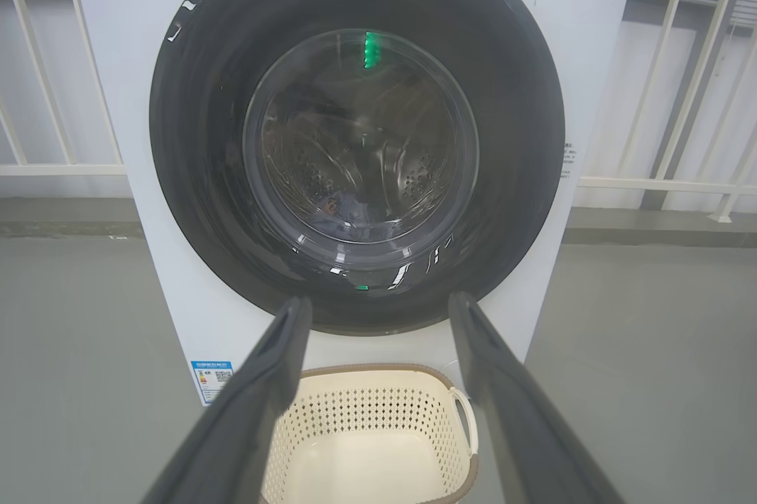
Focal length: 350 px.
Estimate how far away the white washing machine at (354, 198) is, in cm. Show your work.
True size ≈ 57.0 cm
Opposite edges: (135, 198), (572, 198)
Apparent size = 572 - 135 = 437 px
Distance = focal length × true size / apparent size = 350 × 57.0 / 437 = 45.7 cm
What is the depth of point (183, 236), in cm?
45.5
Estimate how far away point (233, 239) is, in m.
0.435
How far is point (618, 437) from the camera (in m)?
0.587
